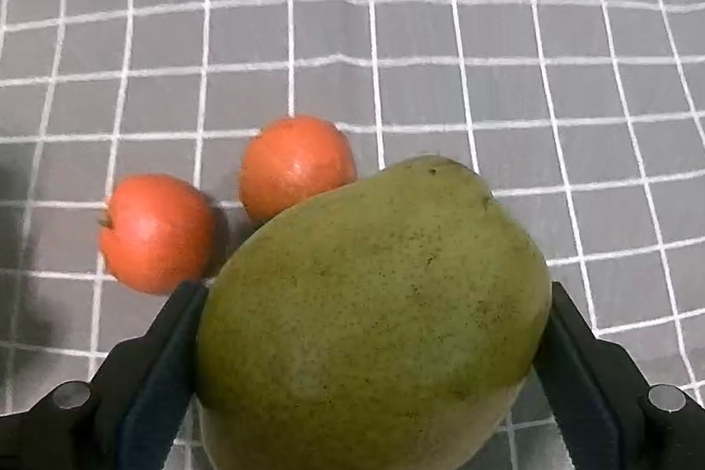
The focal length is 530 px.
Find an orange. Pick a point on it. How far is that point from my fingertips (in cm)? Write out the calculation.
Where the fingertips would meet: at (373, 302), depth: about 12.9 cm
Orange: at (298, 159), depth: about 18.1 cm
Ahead = object depth - fingertip depth = 18.1 - 12.9 = 5.2 cm
Right of the fingertips: about -2.5 cm
Down from the fingertips: about -3.5 cm
Total distance = sqrt(ahead^2 + right^2 + down^2) = sqrt(5.2^2 + (-2.5)^2 + (-3.5)^2) = 6.7 cm
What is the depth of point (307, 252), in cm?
8.7
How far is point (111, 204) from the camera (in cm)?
17.3
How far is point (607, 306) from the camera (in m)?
0.197
